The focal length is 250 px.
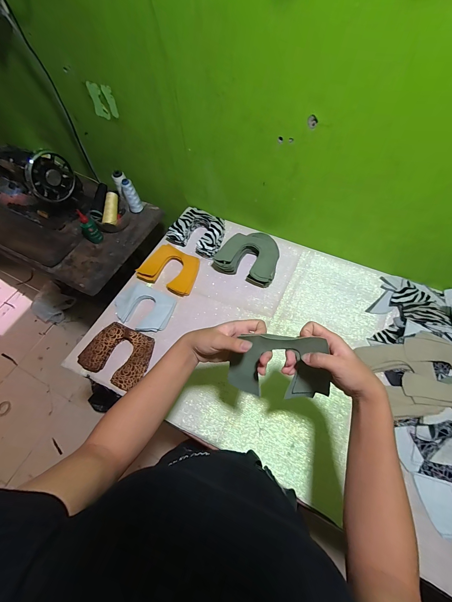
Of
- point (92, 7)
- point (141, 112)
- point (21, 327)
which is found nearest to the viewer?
point (92, 7)

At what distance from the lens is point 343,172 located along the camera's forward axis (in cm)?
56.3

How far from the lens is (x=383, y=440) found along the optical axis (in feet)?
1.009

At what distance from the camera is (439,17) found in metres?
0.350

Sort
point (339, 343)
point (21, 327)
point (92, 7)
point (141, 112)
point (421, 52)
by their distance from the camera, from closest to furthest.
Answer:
point (339, 343), point (421, 52), point (92, 7), point (141, 112), point (21, 327)

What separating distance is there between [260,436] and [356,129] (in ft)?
2.119

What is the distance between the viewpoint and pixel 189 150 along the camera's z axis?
71.2 centimetres

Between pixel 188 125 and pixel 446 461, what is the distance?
37.02 inches

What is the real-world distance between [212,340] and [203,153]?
576mm

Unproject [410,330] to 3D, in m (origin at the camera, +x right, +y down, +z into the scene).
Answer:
(0.425, 0.068, 0.589)

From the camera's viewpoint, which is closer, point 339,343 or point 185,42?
point 339,343

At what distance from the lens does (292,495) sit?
0.412m

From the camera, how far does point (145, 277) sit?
727 mm

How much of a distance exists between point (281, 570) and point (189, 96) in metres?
0.836

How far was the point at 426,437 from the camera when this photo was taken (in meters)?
0.515

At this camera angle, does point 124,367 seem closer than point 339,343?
No

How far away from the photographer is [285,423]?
0.559 meters

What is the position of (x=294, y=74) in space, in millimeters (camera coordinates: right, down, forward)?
(124, -410, 461)

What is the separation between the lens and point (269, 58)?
45.8 centimetres

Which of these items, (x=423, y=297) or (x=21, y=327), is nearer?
(x=423, y=297)

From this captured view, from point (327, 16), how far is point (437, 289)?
638 mm

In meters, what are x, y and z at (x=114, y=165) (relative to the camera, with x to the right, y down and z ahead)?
(-0.397, -0.484, 0.908)

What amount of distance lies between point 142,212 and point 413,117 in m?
0.779
